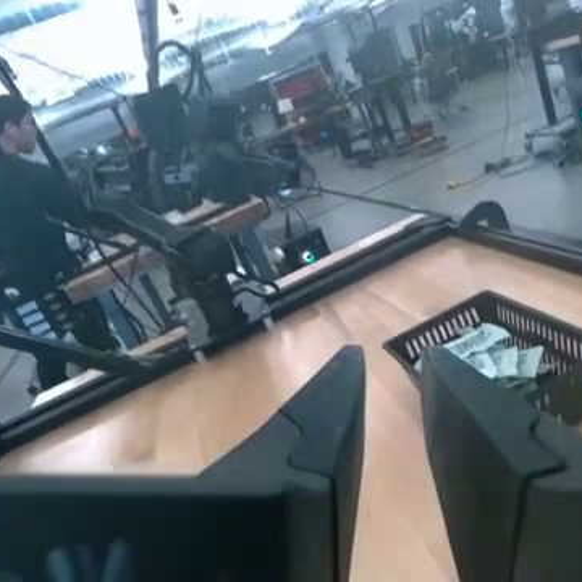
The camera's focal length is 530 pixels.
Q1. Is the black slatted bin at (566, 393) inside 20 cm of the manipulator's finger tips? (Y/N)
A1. N

